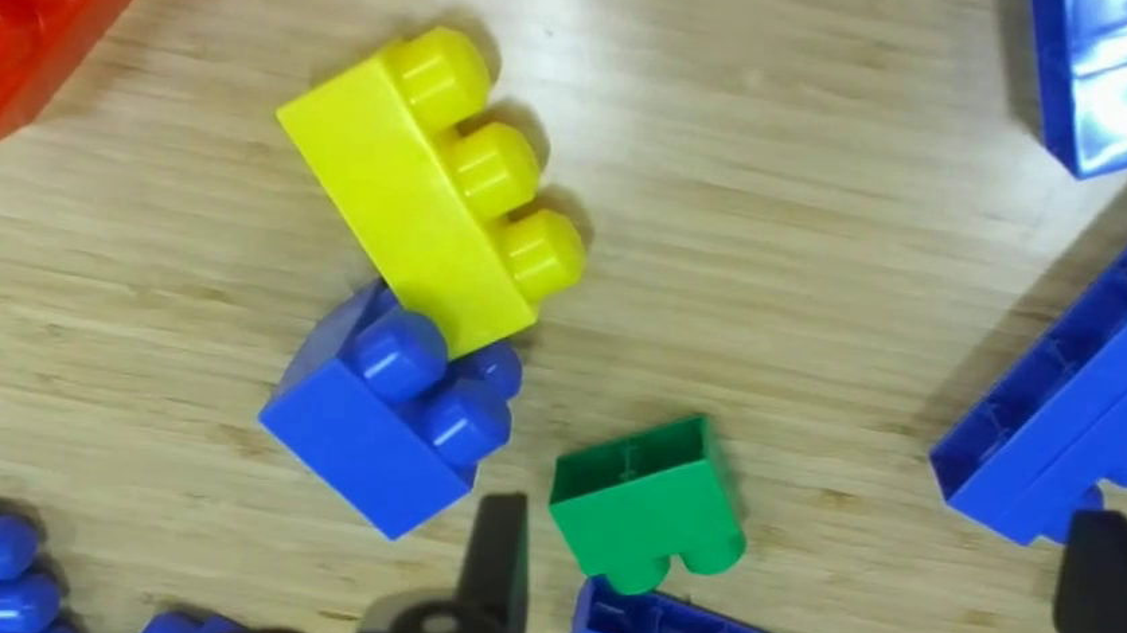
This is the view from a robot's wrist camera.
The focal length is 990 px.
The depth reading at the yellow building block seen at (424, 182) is 29.6 centimeters.
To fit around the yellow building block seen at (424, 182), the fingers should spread 6.1 centimeters.
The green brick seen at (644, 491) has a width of 6.6 centimeters.
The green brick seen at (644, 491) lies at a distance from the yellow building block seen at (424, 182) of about 13.1 centimeters.
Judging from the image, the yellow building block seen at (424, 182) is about 9.2 centimeters long.
